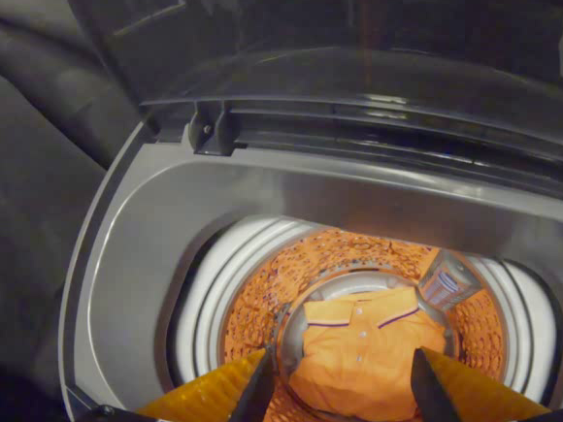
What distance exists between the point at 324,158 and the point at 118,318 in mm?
179

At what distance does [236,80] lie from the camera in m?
0.157

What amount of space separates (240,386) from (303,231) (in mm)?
133

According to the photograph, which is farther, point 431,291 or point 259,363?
point 431,291

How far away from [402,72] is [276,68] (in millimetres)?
62

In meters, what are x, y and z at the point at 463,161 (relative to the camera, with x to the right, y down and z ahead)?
(0.086, -0.029, 0.131)

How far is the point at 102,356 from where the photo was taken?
0.524 ft

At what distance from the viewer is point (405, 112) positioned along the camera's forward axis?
13.1 cm

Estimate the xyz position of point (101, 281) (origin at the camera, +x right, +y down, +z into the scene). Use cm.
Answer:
(-12.5, 5.0, 18.1)

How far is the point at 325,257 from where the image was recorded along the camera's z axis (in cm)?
21.0

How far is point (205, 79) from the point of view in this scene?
6.47 inches

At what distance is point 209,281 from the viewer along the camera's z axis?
22.1cm

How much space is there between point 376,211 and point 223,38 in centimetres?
13.6

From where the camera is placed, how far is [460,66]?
0.102 metres

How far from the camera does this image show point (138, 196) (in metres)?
0.194

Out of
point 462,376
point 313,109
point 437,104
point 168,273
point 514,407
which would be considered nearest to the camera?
point 514,407

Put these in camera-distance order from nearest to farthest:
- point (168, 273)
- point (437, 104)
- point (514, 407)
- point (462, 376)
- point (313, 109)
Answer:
point (514, 407) < point (462, 376) < point (437, 104) < point (313, 109) < point (168, 273)

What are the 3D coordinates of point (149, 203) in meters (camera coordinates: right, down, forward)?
(-0.091, -0.007, 0.199)

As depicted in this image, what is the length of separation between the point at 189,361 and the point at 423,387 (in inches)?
6.27

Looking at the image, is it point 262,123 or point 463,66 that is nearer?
point 463,66

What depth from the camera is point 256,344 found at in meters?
0.197

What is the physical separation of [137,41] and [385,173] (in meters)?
0.175

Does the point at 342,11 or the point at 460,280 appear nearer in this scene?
the point at 342,11
